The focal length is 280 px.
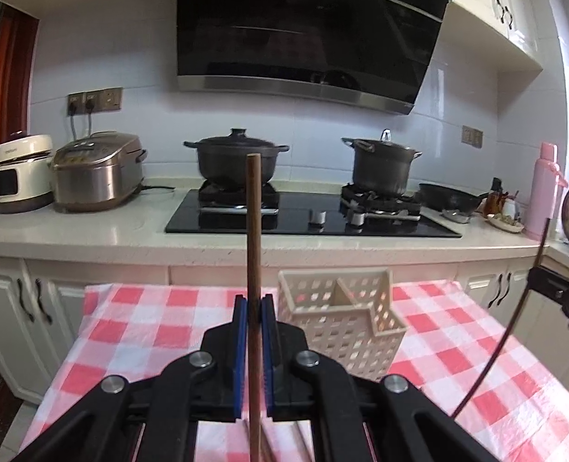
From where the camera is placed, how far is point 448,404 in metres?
0.294

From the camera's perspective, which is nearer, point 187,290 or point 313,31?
point 187,290

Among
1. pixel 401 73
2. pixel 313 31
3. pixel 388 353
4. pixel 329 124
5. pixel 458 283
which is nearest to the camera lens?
pixel 388 353

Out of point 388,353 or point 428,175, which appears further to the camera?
point 428,175

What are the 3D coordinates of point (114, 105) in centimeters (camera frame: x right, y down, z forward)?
(-64.5, -49.5, 88.1)

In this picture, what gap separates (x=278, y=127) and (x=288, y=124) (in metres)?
0.043

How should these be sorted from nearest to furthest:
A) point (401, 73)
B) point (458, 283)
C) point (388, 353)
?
point (388, 353)
point (458, 283)
point (401, 73)

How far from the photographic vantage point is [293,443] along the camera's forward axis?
0.251 m

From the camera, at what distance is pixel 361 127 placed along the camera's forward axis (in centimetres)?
110.9

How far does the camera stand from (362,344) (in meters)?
0.292

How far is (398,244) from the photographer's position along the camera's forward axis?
0.630 metres

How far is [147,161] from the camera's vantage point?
3.244 ft

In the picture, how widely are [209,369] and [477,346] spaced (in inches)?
21.41

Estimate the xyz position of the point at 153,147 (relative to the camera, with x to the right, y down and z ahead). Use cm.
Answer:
(-49.6, -32.3, 97.6)

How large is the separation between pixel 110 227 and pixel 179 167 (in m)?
0.512

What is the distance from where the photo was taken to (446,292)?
60.8 centimetres

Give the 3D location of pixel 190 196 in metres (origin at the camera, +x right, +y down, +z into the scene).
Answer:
(-0.293, -0.109, 0.858)

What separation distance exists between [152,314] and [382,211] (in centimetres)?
68.6

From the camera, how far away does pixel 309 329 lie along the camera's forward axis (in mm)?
270

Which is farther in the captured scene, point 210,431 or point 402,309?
point 402,309

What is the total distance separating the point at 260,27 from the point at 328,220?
2.097 ft

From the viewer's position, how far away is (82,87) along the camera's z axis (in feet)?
2.703

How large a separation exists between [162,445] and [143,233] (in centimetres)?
58.2
